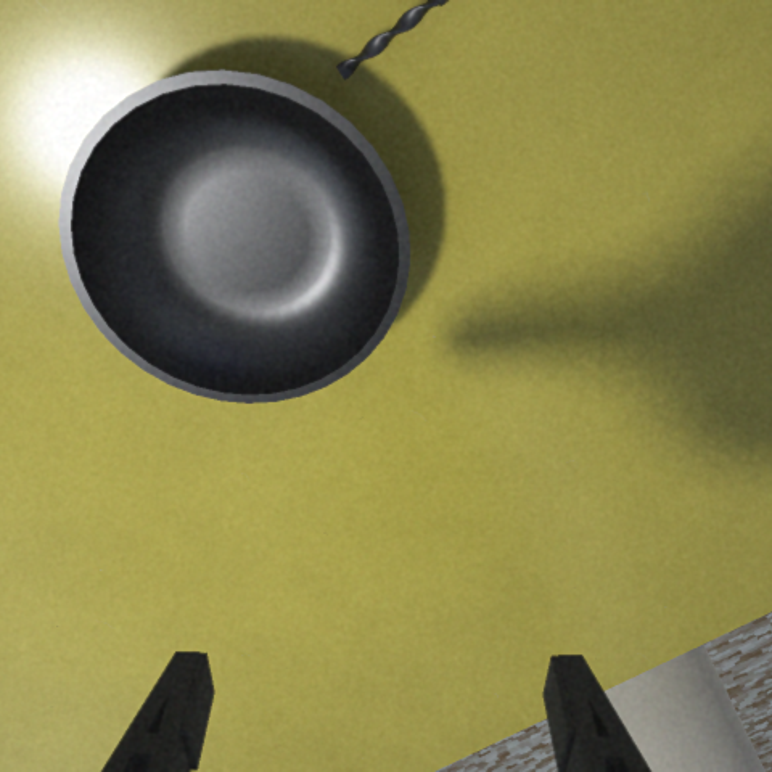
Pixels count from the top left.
<question>gap between jaw tips and the bowl near (x=234, y=237)?</question>
<answer>About 5.1 inches.</answer>
<question>Which way should I jog the tool to line it up with point (x=515, y=573), left or right?</question>
<answer>Right.</answer>
<question>Point (x=462, y=229): left or right of the hand?</question>
<answer>Right.</answer>
